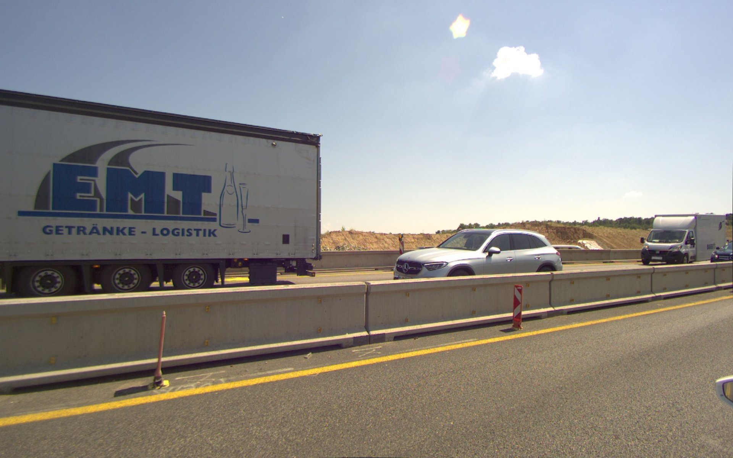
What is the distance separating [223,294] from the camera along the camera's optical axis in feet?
13.7

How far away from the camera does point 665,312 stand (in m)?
7.54

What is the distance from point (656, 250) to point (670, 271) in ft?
48.8

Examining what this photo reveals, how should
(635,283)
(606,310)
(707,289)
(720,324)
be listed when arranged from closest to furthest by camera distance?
(720,324) < (606,310) < (635,283) < (707,289)

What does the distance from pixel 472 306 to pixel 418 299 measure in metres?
1.12

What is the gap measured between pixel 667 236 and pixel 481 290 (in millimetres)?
22273

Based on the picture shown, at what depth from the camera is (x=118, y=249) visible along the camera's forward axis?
309 inches

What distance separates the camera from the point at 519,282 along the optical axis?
6378 mm

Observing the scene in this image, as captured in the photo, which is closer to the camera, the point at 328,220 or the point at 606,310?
the point at 606,310

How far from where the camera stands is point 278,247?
9.31 meters

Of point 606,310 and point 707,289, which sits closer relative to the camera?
point 606,310

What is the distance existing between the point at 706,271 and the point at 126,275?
51.4 ft

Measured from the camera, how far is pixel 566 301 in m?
7.43

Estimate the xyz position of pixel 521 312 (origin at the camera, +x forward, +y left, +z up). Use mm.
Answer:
(6621, -2686, -1364)

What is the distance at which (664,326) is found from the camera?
246 inches

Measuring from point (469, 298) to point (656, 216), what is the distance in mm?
23777

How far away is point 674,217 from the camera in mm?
22482

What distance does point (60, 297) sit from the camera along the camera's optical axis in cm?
359

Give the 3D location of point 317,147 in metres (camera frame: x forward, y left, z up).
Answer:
(9.75, 1.34, 2.10)

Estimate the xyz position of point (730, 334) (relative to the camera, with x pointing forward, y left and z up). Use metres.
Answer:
(5.87, -5.64, -1.54)

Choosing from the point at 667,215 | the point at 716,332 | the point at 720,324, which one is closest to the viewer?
the point at 716,332

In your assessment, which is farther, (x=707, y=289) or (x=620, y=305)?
(x=707, y=289)

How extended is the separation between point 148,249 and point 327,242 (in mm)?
4070
